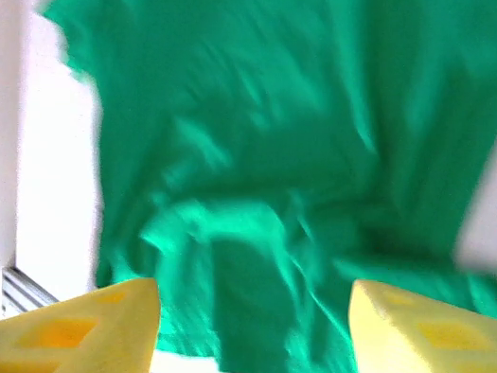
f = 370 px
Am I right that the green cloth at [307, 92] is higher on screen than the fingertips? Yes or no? Yes
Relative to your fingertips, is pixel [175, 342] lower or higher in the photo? Lower
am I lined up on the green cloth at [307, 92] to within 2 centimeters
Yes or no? No
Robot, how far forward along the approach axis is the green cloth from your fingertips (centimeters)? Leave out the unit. 20
